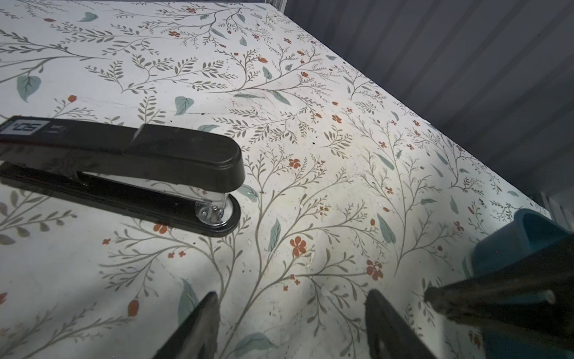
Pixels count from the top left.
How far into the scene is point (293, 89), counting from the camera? That's 34.6 cm.
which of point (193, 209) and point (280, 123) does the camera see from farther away That would be point (280, 123).
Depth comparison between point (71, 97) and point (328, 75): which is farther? That would be point (328, 75).
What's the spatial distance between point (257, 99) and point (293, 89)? Around 7.4 cm, point to point.
